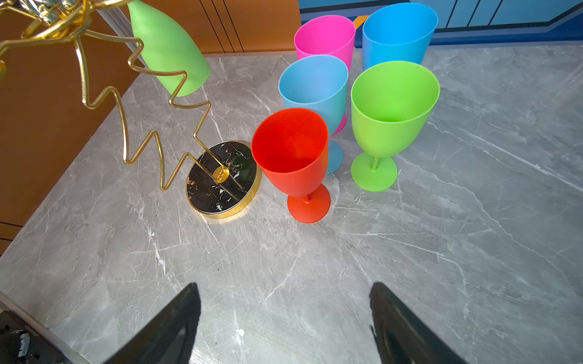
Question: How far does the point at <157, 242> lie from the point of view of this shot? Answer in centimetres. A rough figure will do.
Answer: 40

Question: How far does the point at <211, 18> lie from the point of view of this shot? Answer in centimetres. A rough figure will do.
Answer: 59

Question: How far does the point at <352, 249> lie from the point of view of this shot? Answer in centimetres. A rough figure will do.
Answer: 31

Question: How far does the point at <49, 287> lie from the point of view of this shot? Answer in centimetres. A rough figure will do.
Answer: 41

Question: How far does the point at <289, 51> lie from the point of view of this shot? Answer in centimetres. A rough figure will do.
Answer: 56

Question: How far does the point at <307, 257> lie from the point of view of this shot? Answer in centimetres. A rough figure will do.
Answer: 32

